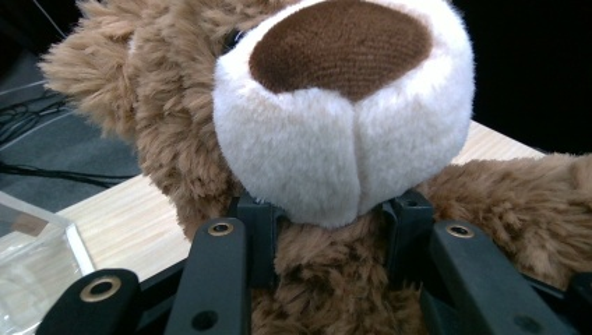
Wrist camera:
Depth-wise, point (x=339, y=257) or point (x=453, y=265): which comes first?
Point (x=453, y=265) is nearer.
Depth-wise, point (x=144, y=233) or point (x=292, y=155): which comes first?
Point (x=292, y=155) is nearer.
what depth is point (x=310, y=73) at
The depth is 7.4 cm.
